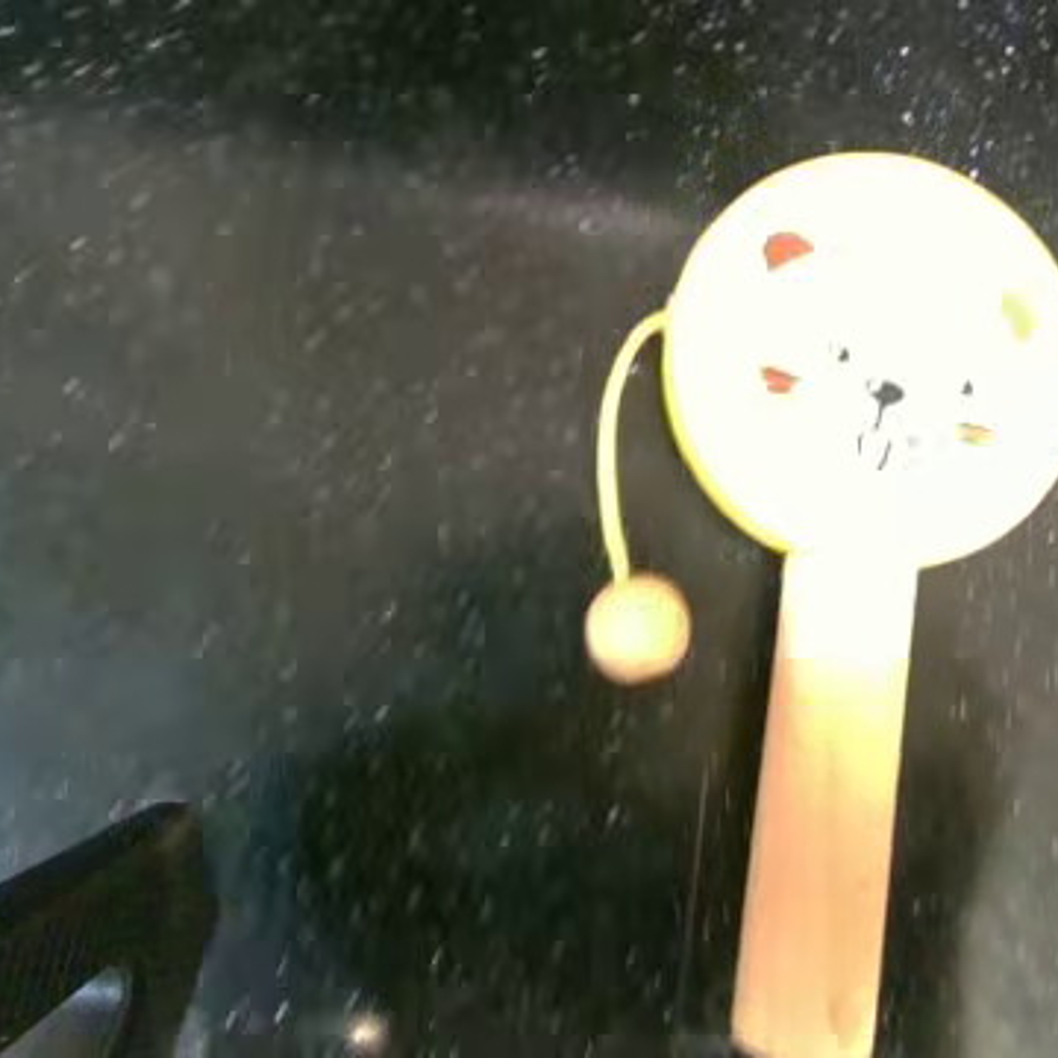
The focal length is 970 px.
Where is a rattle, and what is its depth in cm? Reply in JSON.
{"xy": [859, 245], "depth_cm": 11.1}
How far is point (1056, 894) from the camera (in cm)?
12.1
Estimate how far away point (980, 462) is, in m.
0.111
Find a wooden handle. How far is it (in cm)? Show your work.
Pixel: (844, 615)
Opposite edges: (758, 800), (893, 814)
Size in the image = √((893 - 758)² + (814 - 800)²) = 136 px
True size ≈ 1.5 cm
Depth = focal length × true size / size in the image = 970 × 1.5 / 136 = 10.7 cm
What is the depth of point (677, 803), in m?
0.116
